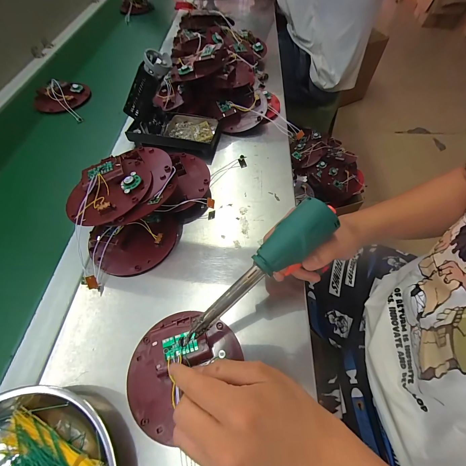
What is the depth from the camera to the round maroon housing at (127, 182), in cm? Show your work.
Edge pixels: (65, 208), (173, 171)
Physical size across the line of sight ≈ 15.8 cm
Apparent size = √((173 − 65)² + (208 − 171)²) = 114 px
Focal length ≈ 240 px
Depth = focal length × physical size / apparent size = 240 × 15.8 / 114 = 33.3 cm
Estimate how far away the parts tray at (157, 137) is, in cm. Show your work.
Edge pixels: (131, 123), (218, 145)
Physical size across the line of sight ≈ 17.0 cm
Apparent size = √((218 − 131)² + (145 − 123)²) = 90 px
Depth = focal length × physical size / apparent size = 240 × 17.0 / 90 = 45.3 cm
